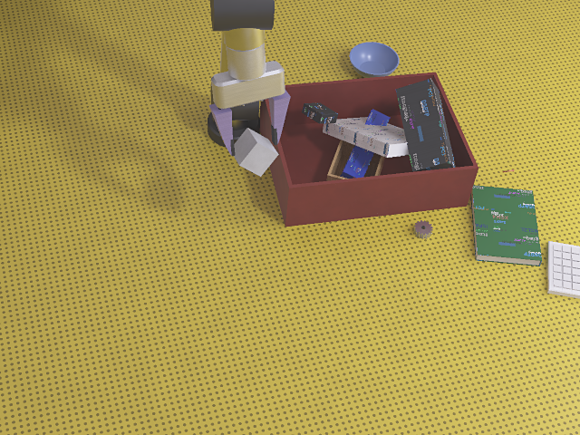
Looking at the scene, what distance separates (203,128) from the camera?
221.5 centimetres

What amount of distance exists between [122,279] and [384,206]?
0.561m

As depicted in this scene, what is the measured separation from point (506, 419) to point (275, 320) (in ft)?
1.522

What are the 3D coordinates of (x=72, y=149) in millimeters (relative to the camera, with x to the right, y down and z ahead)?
(-475, -147, 2143)

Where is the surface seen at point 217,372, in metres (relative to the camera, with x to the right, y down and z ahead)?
(-0.134, 0.285, 1.804)

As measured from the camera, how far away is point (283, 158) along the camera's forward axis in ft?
6.576

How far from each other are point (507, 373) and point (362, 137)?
568mm

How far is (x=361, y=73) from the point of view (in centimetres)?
233.1

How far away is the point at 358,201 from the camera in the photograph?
79.85 inches

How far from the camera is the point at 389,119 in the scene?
2.174m

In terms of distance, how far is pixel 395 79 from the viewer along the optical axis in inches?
86.34

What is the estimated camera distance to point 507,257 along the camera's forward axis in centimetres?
200.9

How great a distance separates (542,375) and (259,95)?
747 millimetres

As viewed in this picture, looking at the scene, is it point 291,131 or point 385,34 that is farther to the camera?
point 385,34

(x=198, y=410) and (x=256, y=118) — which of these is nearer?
(x=198, y=410)

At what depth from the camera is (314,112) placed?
2105mm
